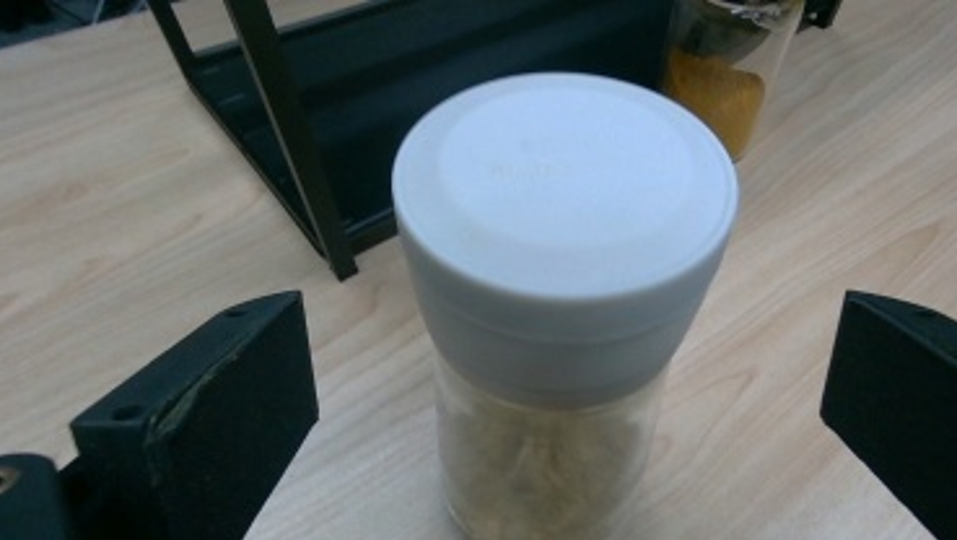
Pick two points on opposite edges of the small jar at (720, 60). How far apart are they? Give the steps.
True span ≈ 5.2 cm
Edges: (670, 39), (771, 81)
Span in the image = √((771 − 670)² + (81 − 39)²) = 109 px
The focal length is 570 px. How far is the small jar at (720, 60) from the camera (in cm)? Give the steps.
Depth = focal length × true span ÷ span in the image = 570 × 5.2 ÷ 109 = 27.2 cm
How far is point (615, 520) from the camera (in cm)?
16.6
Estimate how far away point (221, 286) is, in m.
0.237
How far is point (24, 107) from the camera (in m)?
0.330
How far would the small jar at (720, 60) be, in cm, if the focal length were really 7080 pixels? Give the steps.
Depth = focal length × true span ÷ span in the image = 7080 × 5.2 ÷ 109 = 337.8 cm
